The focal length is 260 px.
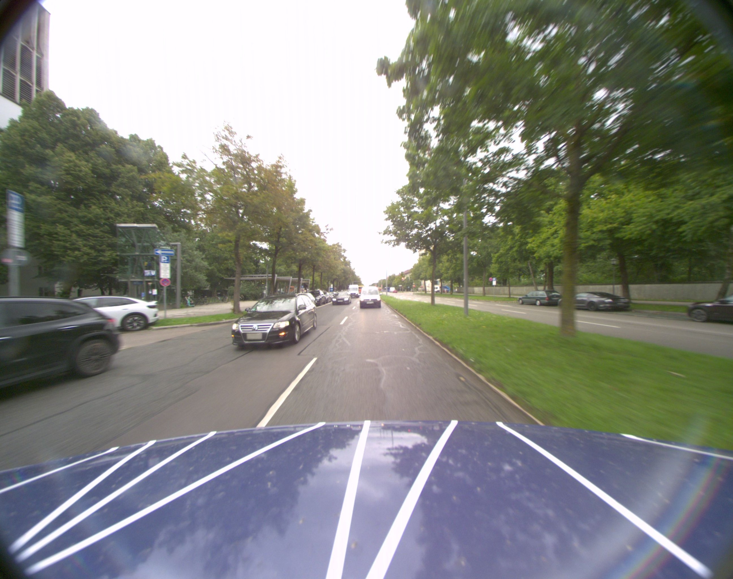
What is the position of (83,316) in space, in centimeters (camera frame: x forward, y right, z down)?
(522, -577, 48)

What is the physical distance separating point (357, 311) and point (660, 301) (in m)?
26.6

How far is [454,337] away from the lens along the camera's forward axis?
7.51 metres

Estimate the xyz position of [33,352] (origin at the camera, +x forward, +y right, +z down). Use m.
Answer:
(4.21, -5.48, 0.98)

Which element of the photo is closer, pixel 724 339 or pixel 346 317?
pixel 724 339

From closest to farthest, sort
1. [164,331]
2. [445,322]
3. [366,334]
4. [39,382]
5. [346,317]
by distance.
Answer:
1. [39,382]
2. [366,334]
3. [445,322]
4. [164,331]
5. [346,317]

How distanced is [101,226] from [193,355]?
25411 mm

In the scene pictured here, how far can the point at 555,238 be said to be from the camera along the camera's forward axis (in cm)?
2249

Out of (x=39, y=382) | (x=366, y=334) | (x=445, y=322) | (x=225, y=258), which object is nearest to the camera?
(x=39, y=382)

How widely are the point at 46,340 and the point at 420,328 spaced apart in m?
9.05

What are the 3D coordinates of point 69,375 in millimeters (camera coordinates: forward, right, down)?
(4706, -5458, 1509)

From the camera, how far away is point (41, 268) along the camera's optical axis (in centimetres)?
2837

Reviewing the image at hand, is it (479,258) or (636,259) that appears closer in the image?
(636,259)

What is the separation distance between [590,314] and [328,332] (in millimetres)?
17321

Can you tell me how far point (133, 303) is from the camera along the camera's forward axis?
1150 cm

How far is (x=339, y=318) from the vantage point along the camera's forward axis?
599 inches

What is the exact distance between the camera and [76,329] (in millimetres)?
4857

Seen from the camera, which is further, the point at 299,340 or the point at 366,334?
the point at 366,334

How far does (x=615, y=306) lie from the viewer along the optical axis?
17.1 metres

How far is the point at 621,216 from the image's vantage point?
16483mm

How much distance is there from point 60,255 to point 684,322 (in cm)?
4461

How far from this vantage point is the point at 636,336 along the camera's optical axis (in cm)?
874

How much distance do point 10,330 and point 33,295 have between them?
126ft
